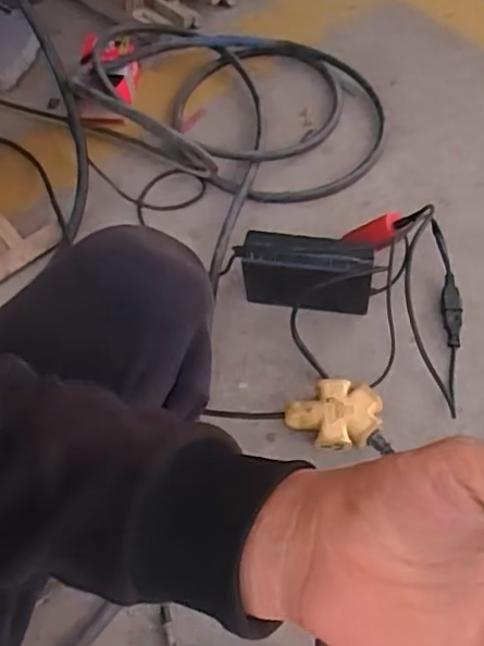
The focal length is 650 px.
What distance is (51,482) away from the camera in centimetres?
29.7

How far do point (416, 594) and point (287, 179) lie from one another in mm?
841

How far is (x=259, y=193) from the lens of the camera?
98.2 centimetres

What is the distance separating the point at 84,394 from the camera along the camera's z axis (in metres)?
0.35

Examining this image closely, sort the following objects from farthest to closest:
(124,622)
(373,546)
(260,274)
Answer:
(260,274)
(124,622)
(373,546)

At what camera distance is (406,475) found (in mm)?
225

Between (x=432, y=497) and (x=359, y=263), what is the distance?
608mm

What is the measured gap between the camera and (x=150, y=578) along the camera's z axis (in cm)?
28.8

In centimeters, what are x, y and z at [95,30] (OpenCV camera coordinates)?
(-26.0, -52.6, 120.5)

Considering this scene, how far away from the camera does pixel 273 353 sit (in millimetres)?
862

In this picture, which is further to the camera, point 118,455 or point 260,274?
point 260,274

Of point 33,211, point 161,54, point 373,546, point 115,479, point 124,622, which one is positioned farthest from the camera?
point 161,54

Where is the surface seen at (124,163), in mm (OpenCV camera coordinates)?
(-181, -250, 1045)

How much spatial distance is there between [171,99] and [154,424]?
3.396 ft

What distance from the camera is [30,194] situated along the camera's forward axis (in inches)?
40.23

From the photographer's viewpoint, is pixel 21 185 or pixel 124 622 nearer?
pixel 124 622

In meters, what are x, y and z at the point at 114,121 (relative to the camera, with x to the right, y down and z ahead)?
(-0.201, -0.324, 1.072)

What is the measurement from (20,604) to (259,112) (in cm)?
80.8

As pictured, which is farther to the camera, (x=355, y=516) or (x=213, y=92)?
(x=213, y=92)

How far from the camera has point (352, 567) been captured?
22.9cm

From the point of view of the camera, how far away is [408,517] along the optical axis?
220mm

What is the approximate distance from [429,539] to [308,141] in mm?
896

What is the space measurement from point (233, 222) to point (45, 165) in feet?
1.13
